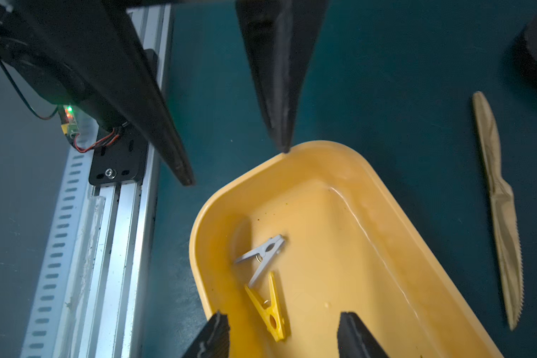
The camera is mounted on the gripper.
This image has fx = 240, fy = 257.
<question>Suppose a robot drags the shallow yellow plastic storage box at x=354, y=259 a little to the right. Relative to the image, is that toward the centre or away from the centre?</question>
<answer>away from the centre</answer>
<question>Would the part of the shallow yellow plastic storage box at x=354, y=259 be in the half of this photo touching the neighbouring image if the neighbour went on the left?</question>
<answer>no</answer>
